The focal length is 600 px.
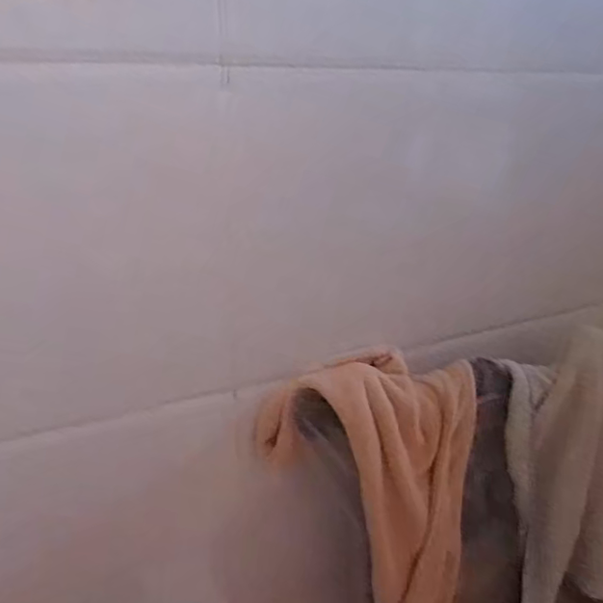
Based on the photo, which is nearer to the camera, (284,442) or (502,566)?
(284,442)

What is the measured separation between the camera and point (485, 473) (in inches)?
29.21

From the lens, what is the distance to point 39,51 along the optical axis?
1.441ft

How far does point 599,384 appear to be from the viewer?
706 mm

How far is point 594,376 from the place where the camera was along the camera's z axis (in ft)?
2.32

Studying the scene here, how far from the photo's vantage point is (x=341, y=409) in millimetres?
576

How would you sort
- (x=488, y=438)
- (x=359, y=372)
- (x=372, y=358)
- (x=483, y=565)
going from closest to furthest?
(x=359, y=372), (x=372, y=358), (x=488, y=438), (x=483, y=565)

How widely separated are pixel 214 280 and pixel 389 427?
0.23m

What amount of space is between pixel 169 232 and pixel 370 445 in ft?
0.93

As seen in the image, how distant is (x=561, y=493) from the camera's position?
2.470 feet

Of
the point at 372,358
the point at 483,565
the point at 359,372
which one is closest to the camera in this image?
the point at 359,372

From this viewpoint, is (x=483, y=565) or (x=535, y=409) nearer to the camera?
(x=535, y=409)

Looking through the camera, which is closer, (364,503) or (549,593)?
(364,503)

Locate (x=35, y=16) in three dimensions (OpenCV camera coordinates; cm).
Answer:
(-18.7, -19.8, 43.0)

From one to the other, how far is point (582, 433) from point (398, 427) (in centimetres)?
26.0

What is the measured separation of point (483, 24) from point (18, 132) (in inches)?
35.13

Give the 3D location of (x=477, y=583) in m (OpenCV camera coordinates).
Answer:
(0.246, 0.396, 0.830)

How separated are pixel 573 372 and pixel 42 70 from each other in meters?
0.63

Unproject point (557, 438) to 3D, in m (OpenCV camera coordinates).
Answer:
(0.312, 0.169, 0.737)

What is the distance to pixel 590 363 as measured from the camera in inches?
28.00

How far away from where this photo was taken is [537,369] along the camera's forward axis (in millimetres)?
675

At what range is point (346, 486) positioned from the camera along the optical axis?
1.972ft

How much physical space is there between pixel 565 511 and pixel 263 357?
44.0cm
